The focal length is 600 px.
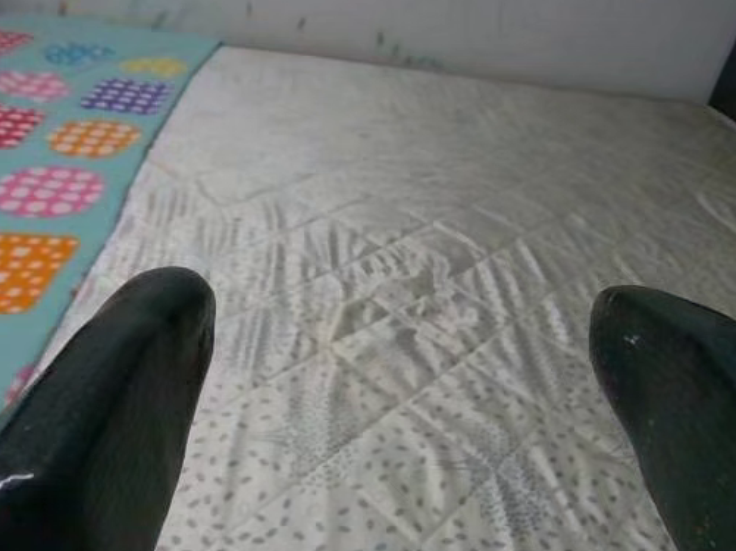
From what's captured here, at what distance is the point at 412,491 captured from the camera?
46.1 cm

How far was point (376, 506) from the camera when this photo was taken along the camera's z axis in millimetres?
447

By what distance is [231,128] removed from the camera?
958 mm

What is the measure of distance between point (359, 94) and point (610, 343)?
113.9 centimetres

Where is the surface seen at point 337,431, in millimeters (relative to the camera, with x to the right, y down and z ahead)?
(-25, 129, 498)

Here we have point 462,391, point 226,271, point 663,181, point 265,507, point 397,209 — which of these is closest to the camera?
point 265,507

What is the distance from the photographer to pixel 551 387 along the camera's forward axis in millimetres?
575

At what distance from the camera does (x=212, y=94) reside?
1063 millimetres

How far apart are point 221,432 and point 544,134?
892 millimetres

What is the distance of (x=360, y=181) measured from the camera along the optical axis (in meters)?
0.87

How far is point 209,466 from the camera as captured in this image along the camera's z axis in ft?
1.50

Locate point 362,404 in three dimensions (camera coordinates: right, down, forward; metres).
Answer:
(-0.005, 0.113, 0.525)

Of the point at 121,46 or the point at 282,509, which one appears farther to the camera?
the point at 121,46

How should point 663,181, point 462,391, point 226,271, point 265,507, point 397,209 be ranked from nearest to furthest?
point 265,507 → point 462,391 → point 226,271 → point 397,209 → point 663,181

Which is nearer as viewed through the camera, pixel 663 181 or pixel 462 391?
pixel 462 391

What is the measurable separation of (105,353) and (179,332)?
1.5cm

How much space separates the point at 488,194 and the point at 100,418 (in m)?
0.87

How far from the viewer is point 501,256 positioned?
29.77 inches

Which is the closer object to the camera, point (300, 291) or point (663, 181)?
point (300, 291)

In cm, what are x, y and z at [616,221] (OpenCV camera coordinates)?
(36.8, -8.0, 88.5)

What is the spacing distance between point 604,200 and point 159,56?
869 mm

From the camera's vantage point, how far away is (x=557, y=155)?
1.06 m

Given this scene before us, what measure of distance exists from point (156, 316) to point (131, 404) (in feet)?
0.05
